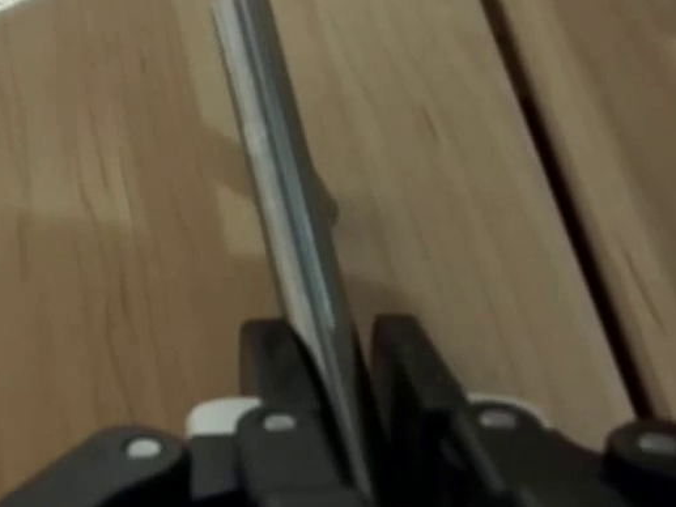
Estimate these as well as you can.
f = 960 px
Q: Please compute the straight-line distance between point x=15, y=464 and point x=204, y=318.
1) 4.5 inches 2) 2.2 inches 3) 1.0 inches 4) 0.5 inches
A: 2
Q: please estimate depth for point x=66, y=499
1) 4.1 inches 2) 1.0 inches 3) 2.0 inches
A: 1
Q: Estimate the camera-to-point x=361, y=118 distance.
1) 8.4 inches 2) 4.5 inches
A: 1
